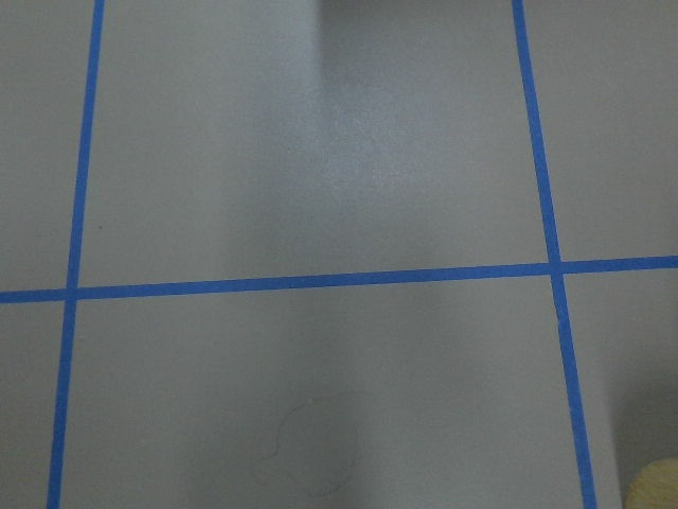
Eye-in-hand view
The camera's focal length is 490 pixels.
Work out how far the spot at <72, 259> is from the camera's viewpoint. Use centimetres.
The camera is 41.6cm from the spot at <72, 259>.
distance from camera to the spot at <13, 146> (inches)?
Its depth is about 17.5in.
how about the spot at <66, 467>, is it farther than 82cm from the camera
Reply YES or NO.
NO
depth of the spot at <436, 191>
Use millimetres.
415mm from the camera.
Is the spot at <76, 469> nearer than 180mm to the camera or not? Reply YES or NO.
NO
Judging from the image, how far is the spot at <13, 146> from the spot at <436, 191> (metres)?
Looks like 0.383m.
